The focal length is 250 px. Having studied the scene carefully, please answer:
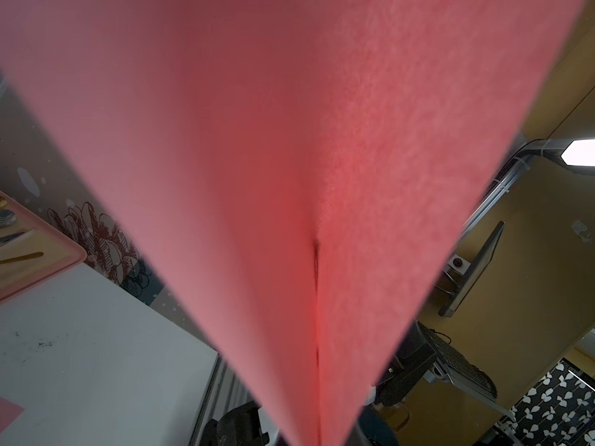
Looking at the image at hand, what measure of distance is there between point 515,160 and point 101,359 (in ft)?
3.286

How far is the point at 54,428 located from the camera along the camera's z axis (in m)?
0.375

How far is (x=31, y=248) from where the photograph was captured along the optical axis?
21.21 inches

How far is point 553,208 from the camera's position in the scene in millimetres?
726

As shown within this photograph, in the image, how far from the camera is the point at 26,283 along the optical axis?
0.487 metres

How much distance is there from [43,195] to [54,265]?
0.190 meters

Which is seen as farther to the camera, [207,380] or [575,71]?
[575,71]

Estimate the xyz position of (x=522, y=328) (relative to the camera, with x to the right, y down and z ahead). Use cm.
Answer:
(78.4, 34.5, 81.7)

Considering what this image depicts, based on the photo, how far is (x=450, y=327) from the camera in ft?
2.683

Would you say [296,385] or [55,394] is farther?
[55,394]

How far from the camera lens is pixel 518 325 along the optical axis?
0.815 m

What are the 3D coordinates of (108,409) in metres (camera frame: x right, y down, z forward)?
(-0.298, 0.278, 0.429)

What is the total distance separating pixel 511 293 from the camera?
790 millimetres

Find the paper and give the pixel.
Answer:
(270, 154)

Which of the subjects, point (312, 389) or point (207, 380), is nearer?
point (312, 389)

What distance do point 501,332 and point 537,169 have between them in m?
0.523

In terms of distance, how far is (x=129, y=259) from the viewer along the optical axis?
66.8 centimetres

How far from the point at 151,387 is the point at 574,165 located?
3.066 ft
